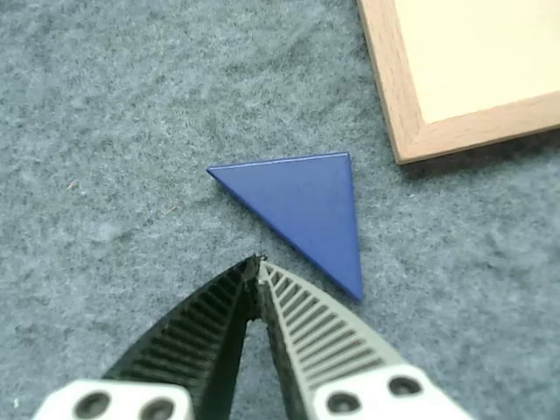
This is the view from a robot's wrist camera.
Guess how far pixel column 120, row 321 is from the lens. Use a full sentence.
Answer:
The camera is separated from pixel column 120, row 321 by 14.0 cm.
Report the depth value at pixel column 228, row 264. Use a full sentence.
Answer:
In this image, the depth of pixel column 228, row 264 is roughly 13.5 cm.
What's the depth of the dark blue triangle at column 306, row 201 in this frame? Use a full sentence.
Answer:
From where the picture was taken, the dark blue triangle at column 306, row 201 is about 12.2 cm away.
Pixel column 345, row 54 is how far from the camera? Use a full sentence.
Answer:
From the lens, pixel column 345, row 54 is about 13.3 cm away.
